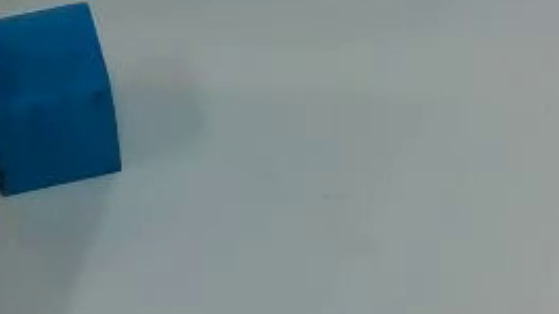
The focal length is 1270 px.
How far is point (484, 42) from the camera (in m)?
0.545
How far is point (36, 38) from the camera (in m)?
0.487
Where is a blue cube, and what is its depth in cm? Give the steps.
Position in the image: (49, 116)
Endpoints: (29, 13), (63, 183)
Size in pixels = sqrt((63 - 29)^2 + (183 - 13)^2) = 173 px
True size: about 6.7 cm
Depth = focal length * true size / size in pixels = 1270 * 6.7 / 173 = 49.2 cm
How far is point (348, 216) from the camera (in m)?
0.487
